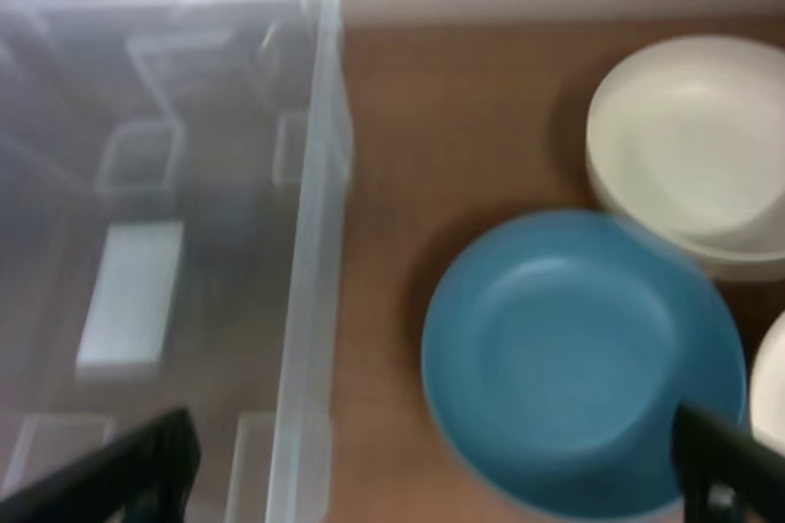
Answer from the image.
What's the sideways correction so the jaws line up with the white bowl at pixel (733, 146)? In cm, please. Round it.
right 27
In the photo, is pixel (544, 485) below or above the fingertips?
below
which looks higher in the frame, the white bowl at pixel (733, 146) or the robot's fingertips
the white bowl at pixel (733, 146)
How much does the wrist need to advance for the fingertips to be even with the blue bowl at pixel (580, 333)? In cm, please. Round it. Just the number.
23
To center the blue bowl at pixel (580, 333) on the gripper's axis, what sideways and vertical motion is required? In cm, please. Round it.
right 12, then down 13
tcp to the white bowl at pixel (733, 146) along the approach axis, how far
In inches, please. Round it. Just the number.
14
